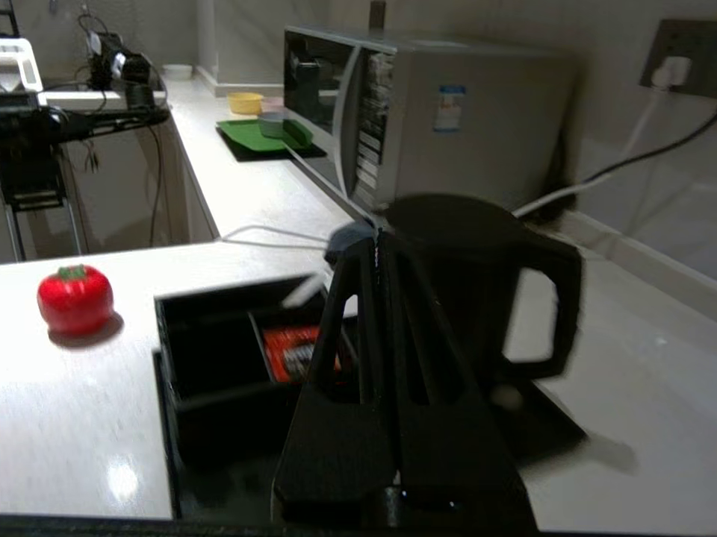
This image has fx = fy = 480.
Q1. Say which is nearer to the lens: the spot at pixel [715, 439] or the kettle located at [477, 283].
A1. kettle located at [477, 283]

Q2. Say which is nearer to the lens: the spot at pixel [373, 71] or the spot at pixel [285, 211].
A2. spot at pixel [373, 71]

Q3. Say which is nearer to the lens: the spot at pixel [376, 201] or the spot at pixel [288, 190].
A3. spot at pixel [376, 201]

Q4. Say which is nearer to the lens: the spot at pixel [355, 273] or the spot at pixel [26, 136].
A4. spot at pixel [355, 273]

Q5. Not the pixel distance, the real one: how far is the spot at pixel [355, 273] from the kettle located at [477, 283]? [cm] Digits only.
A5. 24.8

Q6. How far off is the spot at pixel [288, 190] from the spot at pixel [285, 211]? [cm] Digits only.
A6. 9.9

